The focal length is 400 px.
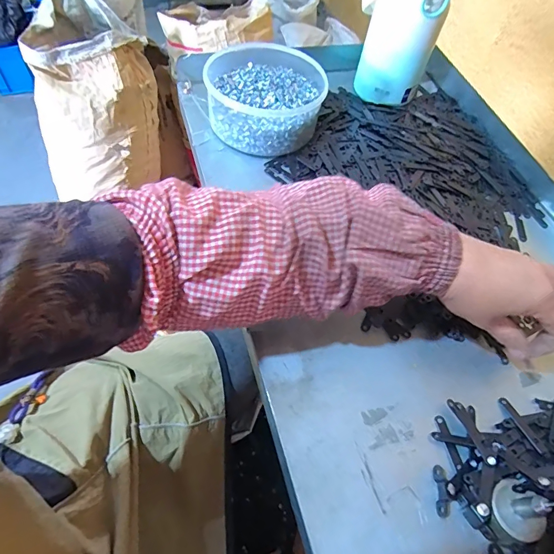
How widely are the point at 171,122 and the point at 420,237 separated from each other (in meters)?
1.321

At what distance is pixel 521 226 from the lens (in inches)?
18.64

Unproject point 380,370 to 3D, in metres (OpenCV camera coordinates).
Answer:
(0.093, 0.084, 0.358)

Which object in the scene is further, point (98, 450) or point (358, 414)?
point (98, 450)

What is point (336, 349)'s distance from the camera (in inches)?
14.43

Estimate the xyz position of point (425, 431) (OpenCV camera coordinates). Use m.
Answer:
(0.124, 0.128, 0.332)

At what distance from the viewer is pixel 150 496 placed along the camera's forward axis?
486mm

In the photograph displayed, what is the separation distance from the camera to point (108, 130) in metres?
1.108

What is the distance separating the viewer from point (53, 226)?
21.4 cm

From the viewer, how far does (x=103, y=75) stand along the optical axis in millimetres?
1050

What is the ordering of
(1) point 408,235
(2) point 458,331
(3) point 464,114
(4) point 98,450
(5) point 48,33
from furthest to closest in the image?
(5) point 48,33, (3) point 464,114, (4) point 98,450, (2) point 458,331, (1) point 408,235

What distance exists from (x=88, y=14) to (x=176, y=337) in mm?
1159

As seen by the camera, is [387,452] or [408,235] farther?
[387,452]

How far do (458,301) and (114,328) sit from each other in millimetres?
250

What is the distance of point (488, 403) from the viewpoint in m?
0.351

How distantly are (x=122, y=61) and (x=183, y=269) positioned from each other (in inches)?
40.20

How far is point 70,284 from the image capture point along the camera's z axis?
209 mm

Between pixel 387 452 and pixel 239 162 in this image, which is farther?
pixel 239 162

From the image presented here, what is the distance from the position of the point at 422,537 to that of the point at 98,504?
0.984 ft

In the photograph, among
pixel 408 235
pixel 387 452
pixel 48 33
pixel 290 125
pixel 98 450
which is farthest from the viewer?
pixel 48 33

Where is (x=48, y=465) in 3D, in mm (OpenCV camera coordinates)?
(-228, 188, 398)

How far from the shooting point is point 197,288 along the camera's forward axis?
0.271 metres

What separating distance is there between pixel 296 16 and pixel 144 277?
2.152 meters
